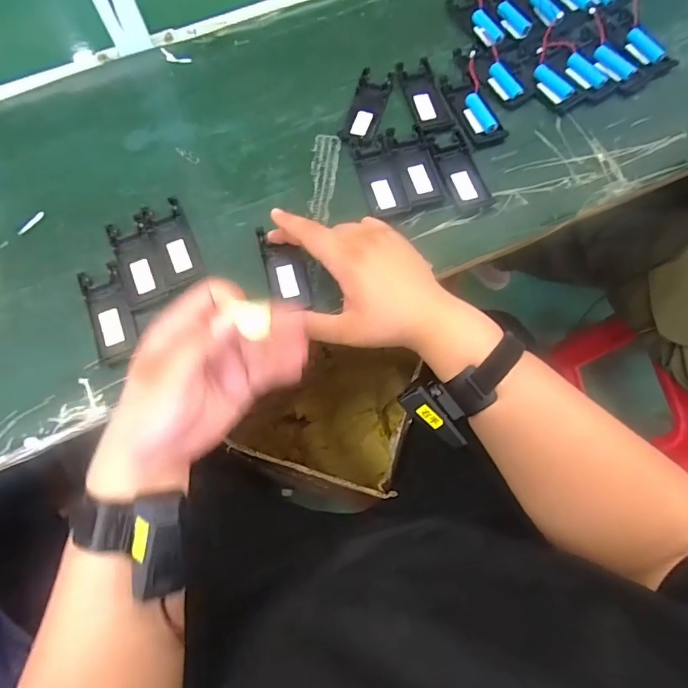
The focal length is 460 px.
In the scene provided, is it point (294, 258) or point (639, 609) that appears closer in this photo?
point (639, 609)

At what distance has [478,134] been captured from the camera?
0.50m

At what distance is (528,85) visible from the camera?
0.52 m

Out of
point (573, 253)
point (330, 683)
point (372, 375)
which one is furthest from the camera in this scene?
point (372, 375)

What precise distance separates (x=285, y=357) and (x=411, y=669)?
0.663ft

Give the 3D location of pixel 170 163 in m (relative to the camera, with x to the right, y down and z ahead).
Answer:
(-0.189, -0.196, 0.499)

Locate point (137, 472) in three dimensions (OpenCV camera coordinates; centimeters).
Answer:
(-14.0, 8.7, 31.0)

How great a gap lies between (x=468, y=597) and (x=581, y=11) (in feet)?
2.18

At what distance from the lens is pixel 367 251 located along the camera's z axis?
385mm

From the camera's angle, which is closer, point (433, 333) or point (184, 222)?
point (433, 333)

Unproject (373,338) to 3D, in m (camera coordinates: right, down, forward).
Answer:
(0.025, -0.005, 0.392)

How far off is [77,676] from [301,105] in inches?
22.14

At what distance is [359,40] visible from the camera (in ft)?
1.85

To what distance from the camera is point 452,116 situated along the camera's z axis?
1.670 ft

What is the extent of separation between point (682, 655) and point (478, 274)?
1116 millimetres

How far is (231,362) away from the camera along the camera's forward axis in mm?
340

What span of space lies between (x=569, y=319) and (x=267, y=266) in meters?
0.81

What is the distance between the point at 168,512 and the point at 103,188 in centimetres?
36.3

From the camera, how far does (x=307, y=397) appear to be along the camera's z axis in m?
1.08

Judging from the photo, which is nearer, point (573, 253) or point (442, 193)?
point (442, 193)

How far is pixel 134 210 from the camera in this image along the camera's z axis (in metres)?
0.47

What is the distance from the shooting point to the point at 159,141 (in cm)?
51.4

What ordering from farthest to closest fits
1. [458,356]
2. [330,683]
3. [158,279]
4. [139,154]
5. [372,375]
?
1. [372,375]
2. [139,154]
3. [158,279]
4. [458,356]
5. [330,683]
